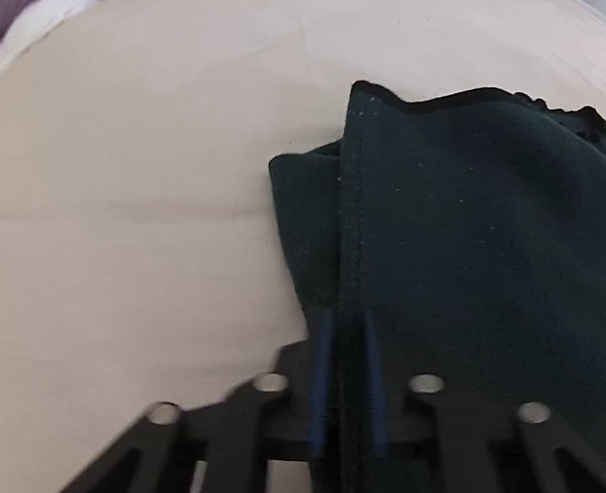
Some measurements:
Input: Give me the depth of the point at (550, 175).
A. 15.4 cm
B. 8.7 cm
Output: A.
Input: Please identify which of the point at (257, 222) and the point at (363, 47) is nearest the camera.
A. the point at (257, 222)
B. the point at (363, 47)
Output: A.
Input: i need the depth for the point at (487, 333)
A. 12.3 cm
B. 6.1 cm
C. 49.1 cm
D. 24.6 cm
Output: A.
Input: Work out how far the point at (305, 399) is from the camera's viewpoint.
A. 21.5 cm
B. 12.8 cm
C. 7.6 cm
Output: C.
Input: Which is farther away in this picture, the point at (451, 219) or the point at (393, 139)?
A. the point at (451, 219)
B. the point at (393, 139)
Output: B.
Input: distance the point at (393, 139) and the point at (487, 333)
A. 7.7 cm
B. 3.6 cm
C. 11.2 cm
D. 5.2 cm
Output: C.
